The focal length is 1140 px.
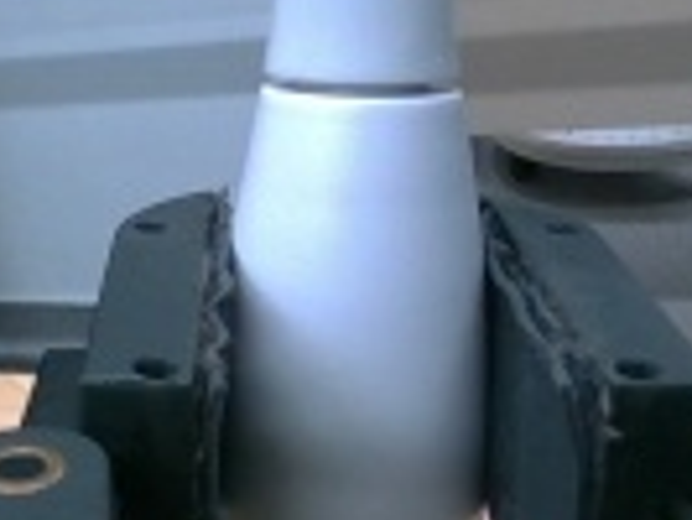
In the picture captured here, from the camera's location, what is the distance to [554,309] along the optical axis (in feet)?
0.285

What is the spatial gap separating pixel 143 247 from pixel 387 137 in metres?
0.022

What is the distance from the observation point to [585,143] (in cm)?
193.4

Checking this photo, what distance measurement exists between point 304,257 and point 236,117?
1.451 metres

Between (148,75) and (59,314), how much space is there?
45.4 centimetres

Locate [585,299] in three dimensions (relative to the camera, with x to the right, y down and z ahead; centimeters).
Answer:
(1.8, 0.3, 8.7)

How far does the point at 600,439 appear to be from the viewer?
0.076m

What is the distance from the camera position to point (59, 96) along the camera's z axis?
1587mm

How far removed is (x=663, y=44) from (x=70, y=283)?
0.941m

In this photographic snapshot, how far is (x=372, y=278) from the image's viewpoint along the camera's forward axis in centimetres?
9.2

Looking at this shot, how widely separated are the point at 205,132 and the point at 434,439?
1480 mm

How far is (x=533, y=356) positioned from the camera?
0.086 m

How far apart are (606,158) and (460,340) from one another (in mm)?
1891

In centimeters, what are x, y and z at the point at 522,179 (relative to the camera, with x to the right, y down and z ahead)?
(31.3, -14.8, 207.4)

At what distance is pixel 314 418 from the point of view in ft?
0.305

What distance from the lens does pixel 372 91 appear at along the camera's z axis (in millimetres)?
92

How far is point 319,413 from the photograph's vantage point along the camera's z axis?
93 millimetres

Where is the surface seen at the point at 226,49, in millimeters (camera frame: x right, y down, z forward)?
(-160, -279, 1480)
